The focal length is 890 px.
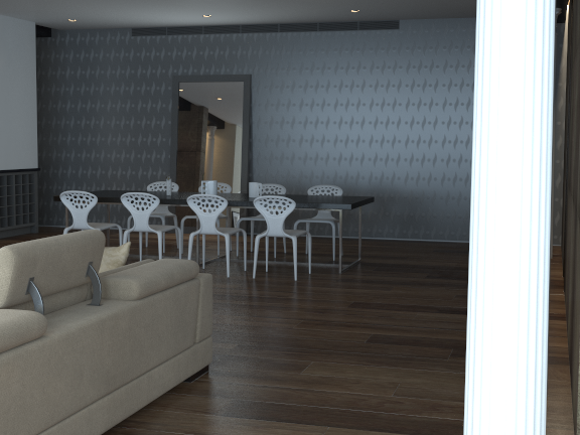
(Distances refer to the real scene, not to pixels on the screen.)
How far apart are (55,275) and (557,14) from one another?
7945 mm

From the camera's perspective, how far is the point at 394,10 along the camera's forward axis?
11197mm

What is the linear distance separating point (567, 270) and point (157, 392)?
3.78m

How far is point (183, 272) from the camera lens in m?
4.89

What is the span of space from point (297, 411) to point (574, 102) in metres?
3.19

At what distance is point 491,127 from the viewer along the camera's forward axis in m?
1.90

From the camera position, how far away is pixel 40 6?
11.1 metres

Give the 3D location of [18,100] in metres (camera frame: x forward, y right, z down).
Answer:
(12.31, -3.73, -1.62)

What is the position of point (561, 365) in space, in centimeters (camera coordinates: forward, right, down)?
(554, 169, 92)

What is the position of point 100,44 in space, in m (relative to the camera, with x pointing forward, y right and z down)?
(13.36, -2.84, -2.58)

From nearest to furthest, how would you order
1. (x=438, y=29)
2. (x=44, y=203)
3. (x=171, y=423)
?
1. (x=171, y=423)
2. (x=438, y=29)
3. (x=44, y=203)

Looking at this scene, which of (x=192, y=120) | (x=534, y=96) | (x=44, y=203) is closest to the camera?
(x=534, y=96)

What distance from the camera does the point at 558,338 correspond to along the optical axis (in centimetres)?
626

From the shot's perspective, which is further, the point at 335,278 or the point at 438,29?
the point at 438,29

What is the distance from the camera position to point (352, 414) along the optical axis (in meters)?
4.53

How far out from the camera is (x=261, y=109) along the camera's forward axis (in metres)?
12.7

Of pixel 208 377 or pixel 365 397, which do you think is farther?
pixel 208 377

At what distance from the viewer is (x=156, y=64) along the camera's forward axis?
1313 cm

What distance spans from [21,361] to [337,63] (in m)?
9.49

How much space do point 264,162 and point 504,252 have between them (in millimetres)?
10948

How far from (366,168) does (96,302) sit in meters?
8.41

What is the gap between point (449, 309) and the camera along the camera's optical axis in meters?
7.31

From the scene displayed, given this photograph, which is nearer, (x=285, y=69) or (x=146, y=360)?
(x=146, y=360)
